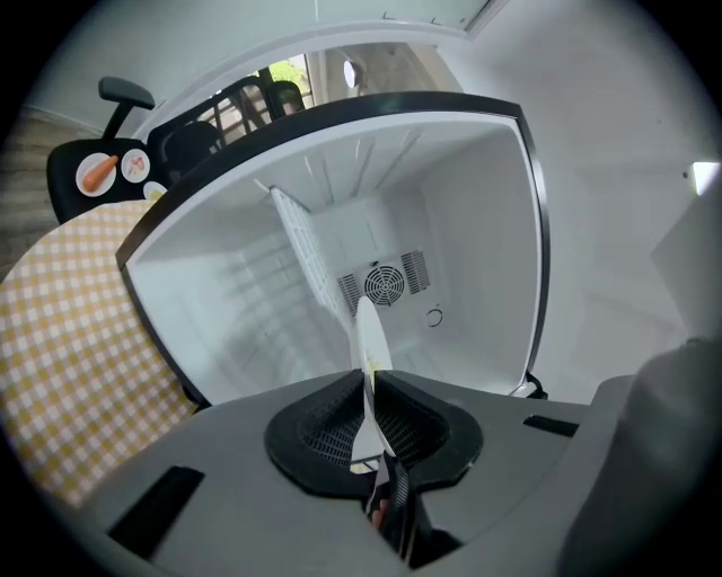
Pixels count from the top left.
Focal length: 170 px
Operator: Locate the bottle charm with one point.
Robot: No bottle charm in this image
Operator: depth of the spot at (480,336)
Robot: Approx. 27.6 centimetres
Operator: How far is it from the fan grille at pixel (384,284) over to the spot at (218,276)?
Robot: Approx. 29.1 centimetres
